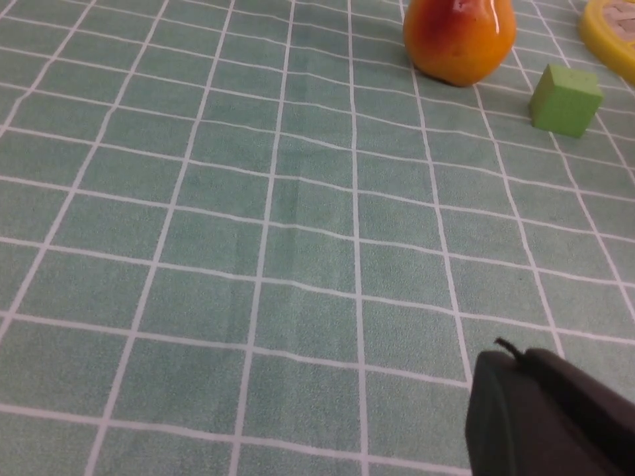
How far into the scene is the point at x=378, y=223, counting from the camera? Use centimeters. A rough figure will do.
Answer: I'd estimate 32 centimeters.
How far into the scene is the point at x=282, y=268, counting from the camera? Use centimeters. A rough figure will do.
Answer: I'd estimate 28 centimeters.
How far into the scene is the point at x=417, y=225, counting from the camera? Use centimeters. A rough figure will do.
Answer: I'd estimate 33 centimeters.
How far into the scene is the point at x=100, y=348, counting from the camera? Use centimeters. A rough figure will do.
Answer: I'd estimate 23 centimeters.
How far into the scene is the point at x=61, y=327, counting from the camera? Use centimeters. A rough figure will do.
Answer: I'd estimate 23 centimeters.
